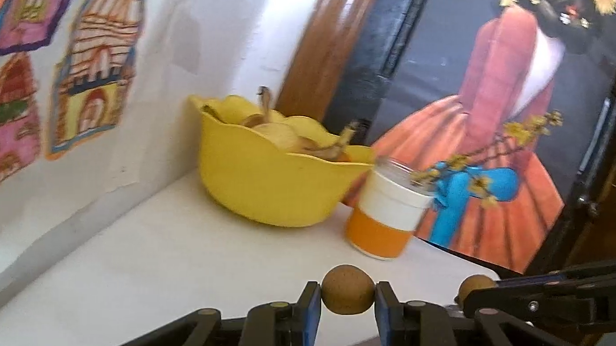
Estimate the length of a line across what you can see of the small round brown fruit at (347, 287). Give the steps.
Real size ~ 2.5 cm
Edge pixels: (347, 264), (347, 315)
Size in pixels = 315 - 264 = 51 px
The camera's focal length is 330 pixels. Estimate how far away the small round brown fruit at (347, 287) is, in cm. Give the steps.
Depth = focal length * real size / size in pixels = 330 * 2.5 / 51 = 16.2 cm
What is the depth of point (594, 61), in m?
0.648
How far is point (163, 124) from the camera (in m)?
0.262
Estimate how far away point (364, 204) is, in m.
0.372
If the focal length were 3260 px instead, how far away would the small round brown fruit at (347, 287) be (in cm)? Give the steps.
Depth = focal length * real size / size in pixels = 3260 * 2.5 / 51 = 159.8 cm
